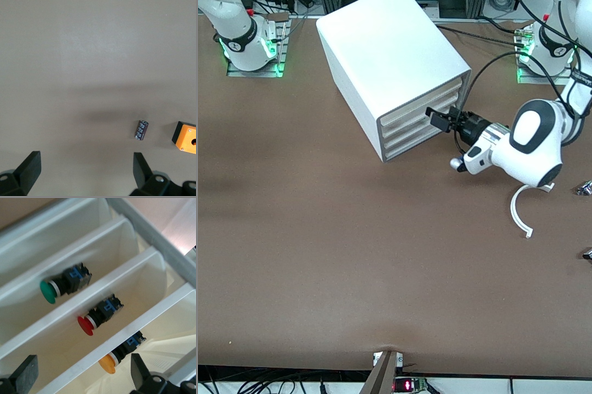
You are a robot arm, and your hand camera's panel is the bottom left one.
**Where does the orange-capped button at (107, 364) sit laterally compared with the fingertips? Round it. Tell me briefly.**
3 cm to the right or so.

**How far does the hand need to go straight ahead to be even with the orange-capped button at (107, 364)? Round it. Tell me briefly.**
I'd say 7 cm.

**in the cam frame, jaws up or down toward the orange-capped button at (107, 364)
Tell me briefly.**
Nudge it down.

